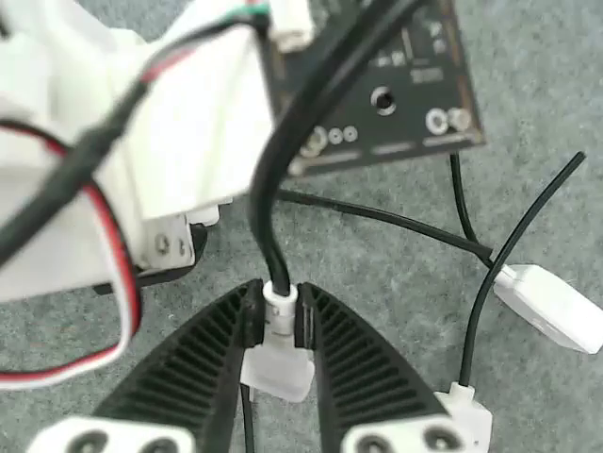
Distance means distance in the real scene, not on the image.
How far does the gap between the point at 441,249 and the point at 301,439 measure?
12.1 cm

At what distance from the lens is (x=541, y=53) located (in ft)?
0.787

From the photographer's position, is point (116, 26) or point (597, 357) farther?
point (597, 357)

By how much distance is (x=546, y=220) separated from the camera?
9.48 inches

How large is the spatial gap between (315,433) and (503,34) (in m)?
0.235

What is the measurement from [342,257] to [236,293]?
11.0 cm

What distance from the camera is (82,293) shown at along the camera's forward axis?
195mm

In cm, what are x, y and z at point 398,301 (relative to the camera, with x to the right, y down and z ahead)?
(5.3, 4.2, 22.6)

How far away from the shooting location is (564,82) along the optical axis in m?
0.242

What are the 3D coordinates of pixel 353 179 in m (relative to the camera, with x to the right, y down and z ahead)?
(0.030, -0.022, 0.223)

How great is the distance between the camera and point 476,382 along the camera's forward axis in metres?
0.233

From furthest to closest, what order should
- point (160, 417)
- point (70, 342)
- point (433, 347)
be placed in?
point (433, 347) > point (70, 342) > point (160, 417)

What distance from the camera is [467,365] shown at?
225 millimetres

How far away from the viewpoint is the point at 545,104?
9.46 inches

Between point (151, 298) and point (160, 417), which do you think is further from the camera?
point (151, 298)

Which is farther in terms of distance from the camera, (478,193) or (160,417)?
(478,193)

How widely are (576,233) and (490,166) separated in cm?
6.5

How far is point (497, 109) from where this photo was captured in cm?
23.5

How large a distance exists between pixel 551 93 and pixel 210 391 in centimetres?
24.6

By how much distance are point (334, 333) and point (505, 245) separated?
16.0 centimetres

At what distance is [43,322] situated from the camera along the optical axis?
19.3 cm

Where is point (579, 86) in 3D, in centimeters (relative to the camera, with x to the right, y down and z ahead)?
(16.1, -7.7, 24.4)

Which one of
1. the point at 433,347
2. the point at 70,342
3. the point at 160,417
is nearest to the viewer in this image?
the point at 160,417
